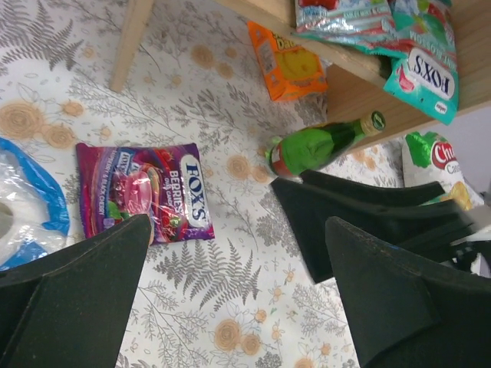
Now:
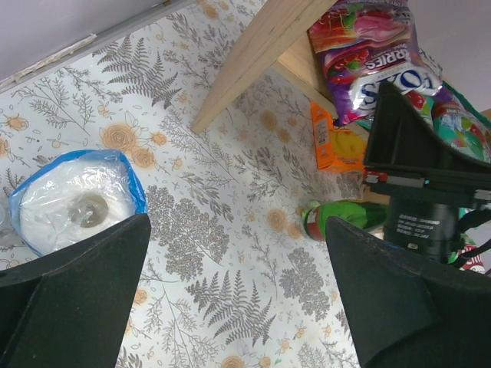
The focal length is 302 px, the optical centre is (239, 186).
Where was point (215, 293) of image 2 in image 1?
[190, 263]
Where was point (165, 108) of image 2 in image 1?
[69, 69]
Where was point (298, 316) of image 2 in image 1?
[284, 260]
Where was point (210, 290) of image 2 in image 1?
[183, 263]
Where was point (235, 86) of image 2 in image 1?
[133, 15]
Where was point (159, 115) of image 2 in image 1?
[64, 79]
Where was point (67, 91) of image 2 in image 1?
out of view
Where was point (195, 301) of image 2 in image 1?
[169, 278]
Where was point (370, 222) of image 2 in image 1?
[338, 145]
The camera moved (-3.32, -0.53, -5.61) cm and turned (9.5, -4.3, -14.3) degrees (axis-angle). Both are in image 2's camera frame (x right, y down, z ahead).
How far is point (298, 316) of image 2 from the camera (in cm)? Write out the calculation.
In image 1: (284, 260)
Lens distortion: small
Corrected for the turn = (284, 260) rotated by (-9.5, 4.3, 14.3) degrees = (283, 329)
Parallax in x = 283 − 298 = -15 px
Pixels from centre = 283 − 239 = 44 px
Depth = (focal length × move right − pixels from centre × move ahead) ÷ parallax = (302 × (-3.32) − 44 × (-5.61)) ÷ (-15) = (-1002.64 − (-246.84)) ÷ (-15) = -755.8 ÷ (-15) = 50.4 cm
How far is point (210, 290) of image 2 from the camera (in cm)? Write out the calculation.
In image 1: (183, 263)
Lens distortion: small
Corrected for the turn = (183, 263) rotated by (-9.5, 4.3, 14.3) degrees = (179, 303)
Parallax in x = 179 − 210 = -31 px
Pixels from centre = 179 − 239 = -60 px
Depth = (focal length × move right − pixels from centre × move ahead) ÷ parallax = (302 × (-3.32) − (-60) × (-5.61)) ÷ (-31) = (-1002.64 − 336.6) ÷ (-31) = -1339.24 ÷ (-31) = 43.2 cm
